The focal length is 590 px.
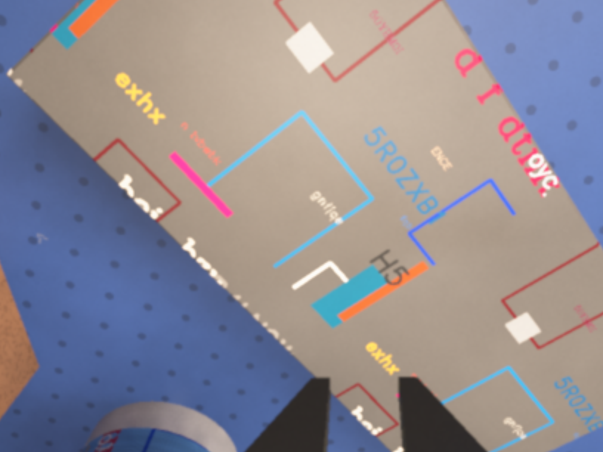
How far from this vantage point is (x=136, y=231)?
0.709 feet

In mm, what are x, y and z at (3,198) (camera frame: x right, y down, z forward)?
(-102, -9, 216)

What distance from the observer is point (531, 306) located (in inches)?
6.45

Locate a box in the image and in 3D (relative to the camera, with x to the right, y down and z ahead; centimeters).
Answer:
(346, 161), at (1.2, -1.6, 15.1)

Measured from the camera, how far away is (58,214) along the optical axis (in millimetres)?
216

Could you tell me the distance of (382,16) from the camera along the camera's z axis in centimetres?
13.5

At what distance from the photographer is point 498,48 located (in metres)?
0.18

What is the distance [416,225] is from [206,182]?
0.06 meters

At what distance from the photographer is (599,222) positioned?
0.20m

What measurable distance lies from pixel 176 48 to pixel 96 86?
22 millimetres

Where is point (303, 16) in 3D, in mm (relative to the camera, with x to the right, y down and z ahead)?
(1, -47, 137)

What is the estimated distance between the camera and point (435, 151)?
0.15 meters

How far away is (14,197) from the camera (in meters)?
0.21
